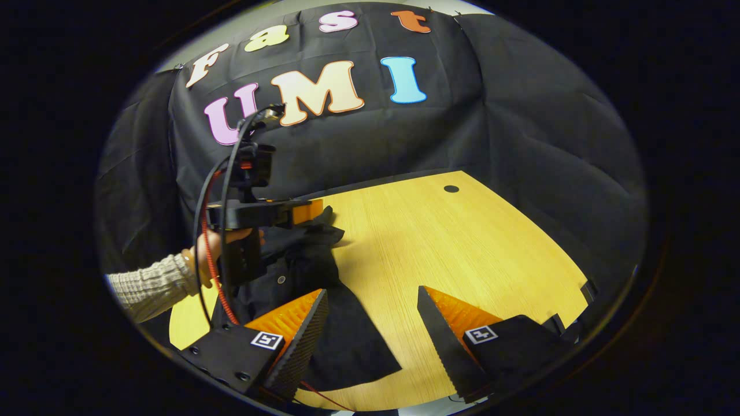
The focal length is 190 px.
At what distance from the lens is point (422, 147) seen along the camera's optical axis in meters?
0.79

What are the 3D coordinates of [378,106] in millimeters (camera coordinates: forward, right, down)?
(651, 56, -569)

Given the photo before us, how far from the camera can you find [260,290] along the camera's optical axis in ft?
1.10

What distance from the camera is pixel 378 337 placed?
0.783 ft

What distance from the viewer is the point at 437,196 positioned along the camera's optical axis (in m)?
0.57

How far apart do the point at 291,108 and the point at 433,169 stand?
2.385ft

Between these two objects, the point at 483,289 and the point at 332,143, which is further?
the point at 332,143

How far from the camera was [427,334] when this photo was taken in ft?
0.76

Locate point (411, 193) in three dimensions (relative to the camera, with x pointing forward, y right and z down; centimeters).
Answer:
(61.0, 15.5, -12.3)

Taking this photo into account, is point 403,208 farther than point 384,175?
No

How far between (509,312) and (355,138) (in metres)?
0.82

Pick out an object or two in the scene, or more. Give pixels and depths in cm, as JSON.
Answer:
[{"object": "table", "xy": [451, 248], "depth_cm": 37.4}]

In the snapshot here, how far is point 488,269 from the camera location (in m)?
0.30

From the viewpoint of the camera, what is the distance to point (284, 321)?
0.09m

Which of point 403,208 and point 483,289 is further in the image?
point 403,208

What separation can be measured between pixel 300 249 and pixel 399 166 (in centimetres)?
64.3

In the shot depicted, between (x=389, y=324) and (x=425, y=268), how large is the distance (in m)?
0.14

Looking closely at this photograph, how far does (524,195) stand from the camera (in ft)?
2.37
